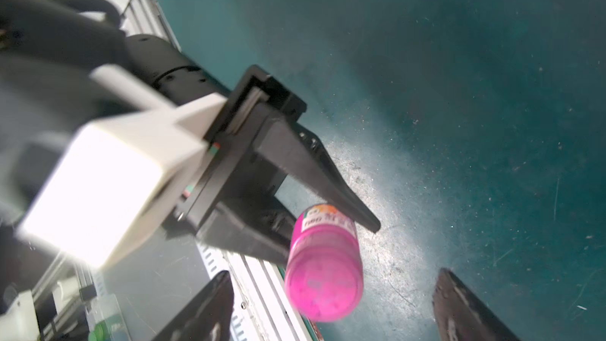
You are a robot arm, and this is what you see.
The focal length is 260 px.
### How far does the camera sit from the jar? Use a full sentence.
From the look of it, the jar is 4.2 inches from the camera.

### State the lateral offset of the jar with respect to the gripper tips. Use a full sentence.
I need to move sideways to line up with the jar, and the move is 0.1 inches to the left.

